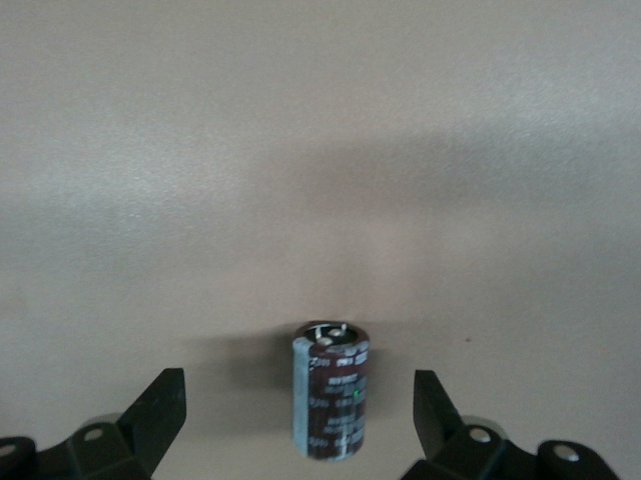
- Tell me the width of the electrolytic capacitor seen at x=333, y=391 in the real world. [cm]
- A gripper closing on the electrolytic capacitor seen at x=333, y=391 needs an opening of about 2.8 centimetres.
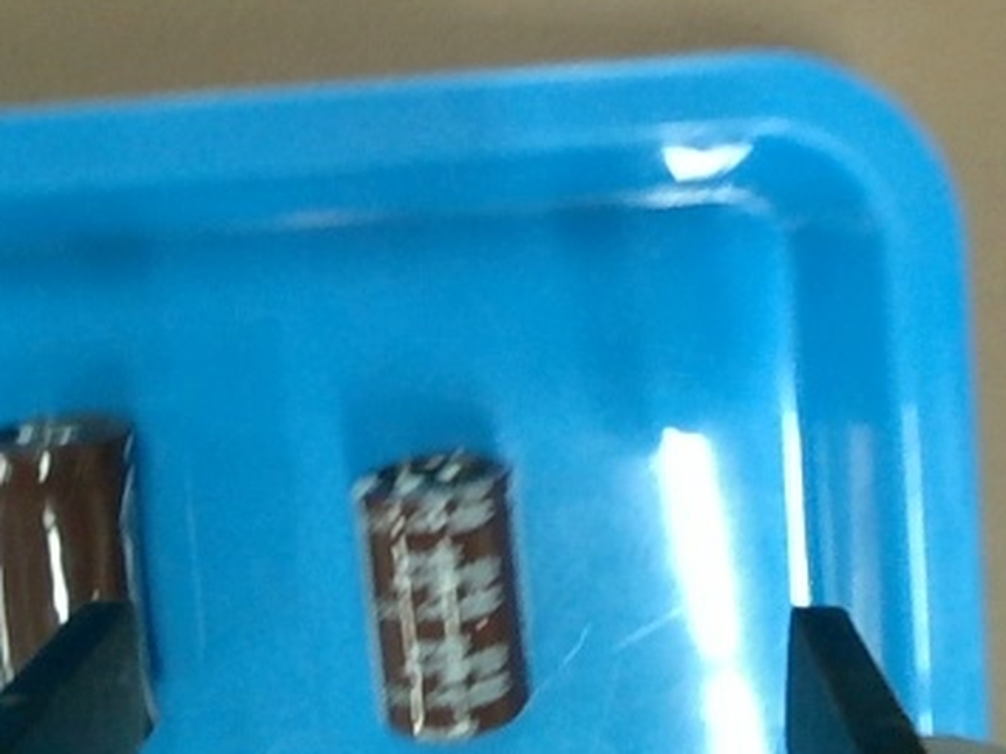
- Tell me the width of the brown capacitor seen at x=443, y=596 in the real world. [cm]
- A gripper closing on the brown capacitor seen at x=443, y=596 needs an opening of about 2.7 centimetres.
